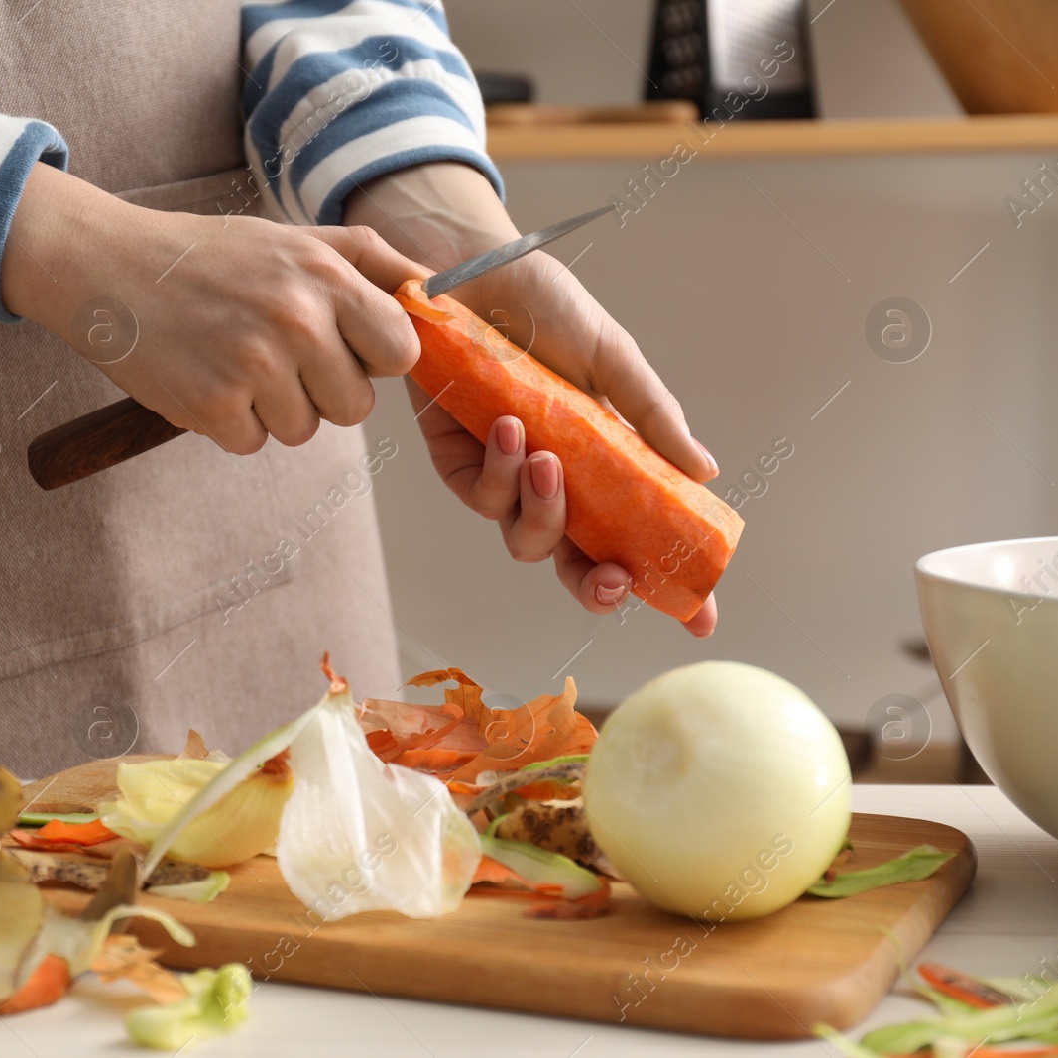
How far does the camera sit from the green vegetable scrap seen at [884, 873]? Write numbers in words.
Twenty-three inches

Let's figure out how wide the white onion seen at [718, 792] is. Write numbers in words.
Three inches

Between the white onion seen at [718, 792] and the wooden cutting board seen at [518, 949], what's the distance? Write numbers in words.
Three inches

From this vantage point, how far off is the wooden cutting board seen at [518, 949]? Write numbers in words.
Twenty-one inches

